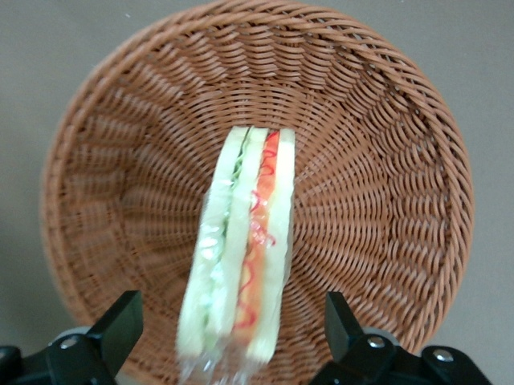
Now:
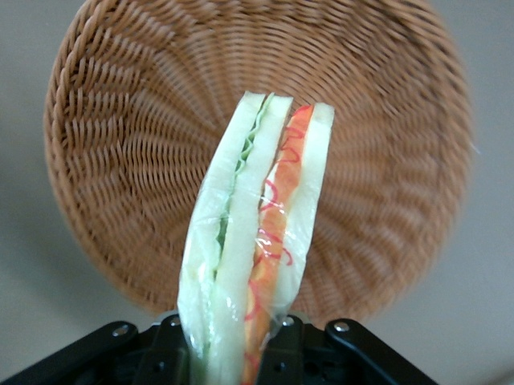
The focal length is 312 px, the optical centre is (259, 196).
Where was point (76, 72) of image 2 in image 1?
[84, 129]
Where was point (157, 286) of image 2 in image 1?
[152, 352]
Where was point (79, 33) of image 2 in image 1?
[91, 92]
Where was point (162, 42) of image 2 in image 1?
[171, 101]
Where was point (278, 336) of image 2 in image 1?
on the gripper
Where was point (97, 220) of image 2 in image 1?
[90, 280]
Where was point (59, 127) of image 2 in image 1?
[59, 183]
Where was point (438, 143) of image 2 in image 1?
[438, 202]
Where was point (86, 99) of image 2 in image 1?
[90, 155]
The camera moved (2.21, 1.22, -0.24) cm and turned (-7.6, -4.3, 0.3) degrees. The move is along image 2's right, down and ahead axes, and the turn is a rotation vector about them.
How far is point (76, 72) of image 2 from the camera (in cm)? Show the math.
In image 1: (84, 129)
Lens distortion: small
Corrected for the turn = (84, 129) rotated by (7.6, 4.3, -0.3) degrees = (107, 89)
Parallax in x = 107 - 76 = 31 px
Pixels from centre = 107 - 259 = -152 px
Depth = (focal length * move right - pixels from centre * move ahead) / parallax = (312 * 2.21 - (-152) * (-0.24)) / 31 = (689.52 - 36.48) / 31 = 653.04 / 31 = 21.1 cm
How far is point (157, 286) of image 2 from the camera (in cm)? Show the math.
In image 1: (152, 352)
Lens distortion: small
Corrected for the turn = (152, 352) rotated by (7.6, 4.3, -0.3) degrees = (183, 301)
Parallax in x = 183 - 157 = 26 px
Pixels from centre = 183 - 259 = -76 px
Depth = (focal length * move right - pixels from centre * move ahead) / parallax = (312 * 2.21 - (-76) * (-0.24)) / 26 = (689.52 - 18.24) / 26 = 671.28 / 26 = 25.8 cm
